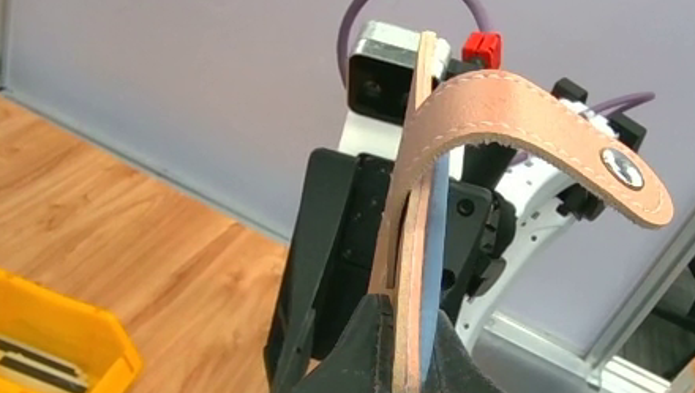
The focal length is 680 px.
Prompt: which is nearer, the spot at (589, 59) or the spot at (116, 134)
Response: the spot at (589, 59)

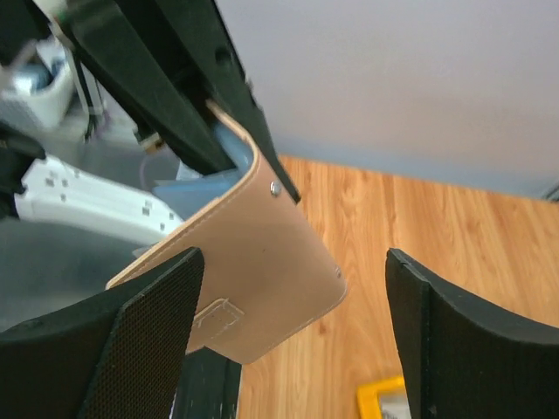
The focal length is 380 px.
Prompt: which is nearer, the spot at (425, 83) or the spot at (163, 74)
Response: the spot at (163, 74)

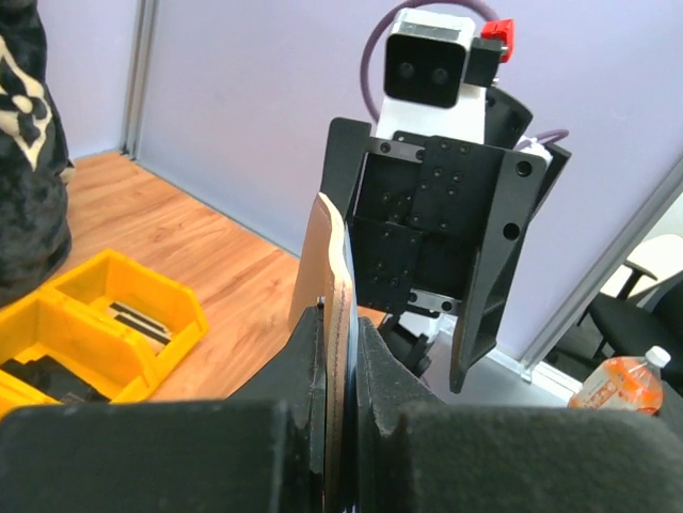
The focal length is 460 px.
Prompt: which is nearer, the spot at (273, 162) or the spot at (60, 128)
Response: the spot at (60, 128)

